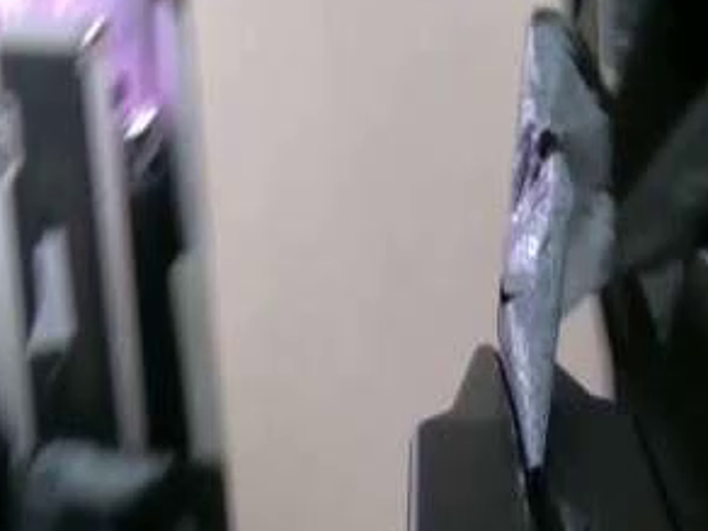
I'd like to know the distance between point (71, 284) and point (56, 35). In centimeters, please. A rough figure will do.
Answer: 25
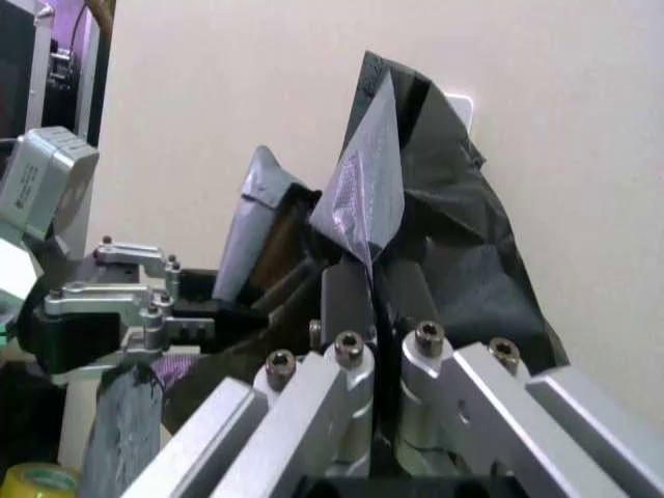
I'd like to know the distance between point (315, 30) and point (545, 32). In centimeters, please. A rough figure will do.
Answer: 25
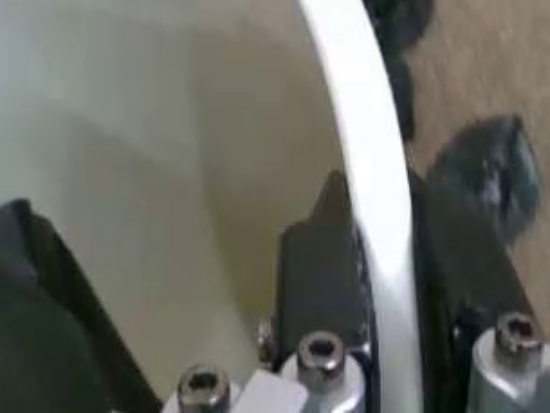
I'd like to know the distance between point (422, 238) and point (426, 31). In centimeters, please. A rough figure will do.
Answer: 31
